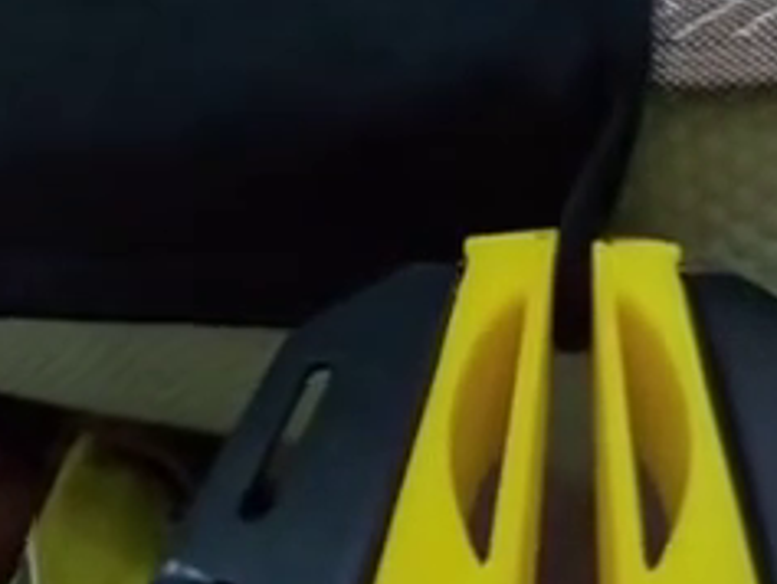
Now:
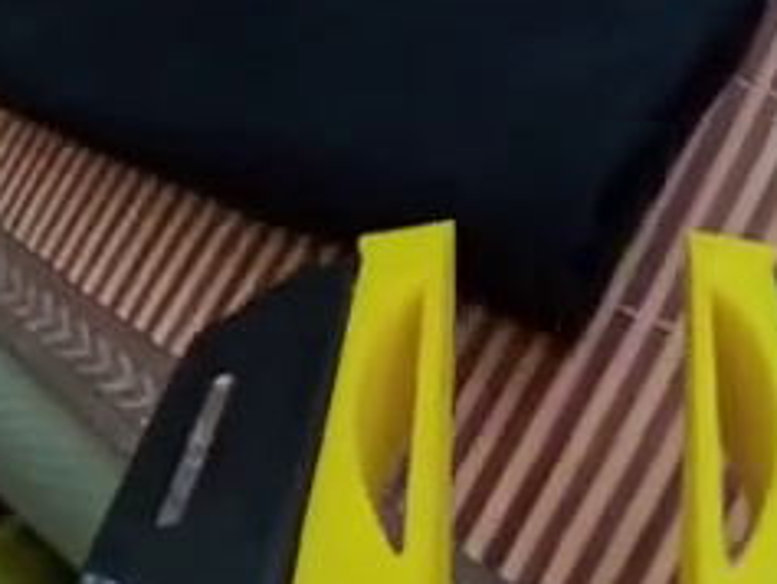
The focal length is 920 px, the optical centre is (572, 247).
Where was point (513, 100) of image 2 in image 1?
out of view
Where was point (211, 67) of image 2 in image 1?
out of view
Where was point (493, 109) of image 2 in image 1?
out of view
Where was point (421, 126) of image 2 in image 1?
out of view
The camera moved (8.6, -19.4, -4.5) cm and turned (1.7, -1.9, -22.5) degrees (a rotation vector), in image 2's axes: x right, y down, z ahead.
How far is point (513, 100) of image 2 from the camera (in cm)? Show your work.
Same point in image 1: out of view, so can't triangulate
Estimated depth ≈ 41.3 cm
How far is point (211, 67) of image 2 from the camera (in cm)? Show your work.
Same point in image 1: out of view, so can't triangulate
Estimated depth ≈ 47.7 cm
